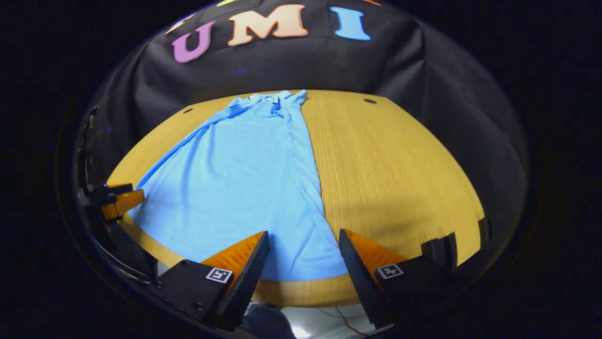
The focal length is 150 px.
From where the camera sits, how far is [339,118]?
349mm

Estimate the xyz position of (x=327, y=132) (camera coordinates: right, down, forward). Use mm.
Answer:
(54, -96, 298)

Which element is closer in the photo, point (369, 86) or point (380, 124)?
point (380, 124)

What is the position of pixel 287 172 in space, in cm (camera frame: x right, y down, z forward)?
(-2.0, -0.2, 21.7)

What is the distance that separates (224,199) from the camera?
0.600 ft

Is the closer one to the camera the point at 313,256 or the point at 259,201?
the point at 313,256

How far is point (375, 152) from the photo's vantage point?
0.251 metres

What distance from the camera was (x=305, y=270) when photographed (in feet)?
0.397

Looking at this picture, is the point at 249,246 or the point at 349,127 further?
the point at 349,127

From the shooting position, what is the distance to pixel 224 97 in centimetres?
59.8

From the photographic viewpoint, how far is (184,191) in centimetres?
18.6

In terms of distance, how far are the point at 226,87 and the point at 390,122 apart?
729 mm

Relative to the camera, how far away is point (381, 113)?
399 mm

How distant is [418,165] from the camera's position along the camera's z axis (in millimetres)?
229

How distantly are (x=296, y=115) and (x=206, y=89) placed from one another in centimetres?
62.3

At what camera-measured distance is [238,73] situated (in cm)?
50.7

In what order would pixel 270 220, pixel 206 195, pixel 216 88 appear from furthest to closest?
1. pixel 216 88
2. pixel 206 195
3. pixel 270 220

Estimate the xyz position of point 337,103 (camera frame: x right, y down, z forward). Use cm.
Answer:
(12.1, -26.0, 44.0)

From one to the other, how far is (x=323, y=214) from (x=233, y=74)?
2.474 ft

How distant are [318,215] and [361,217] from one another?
0.175 feet

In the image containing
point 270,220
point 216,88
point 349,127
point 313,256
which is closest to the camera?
point 313,256

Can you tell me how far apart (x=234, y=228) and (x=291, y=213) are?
0.237 feet

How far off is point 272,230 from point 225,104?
0.583m
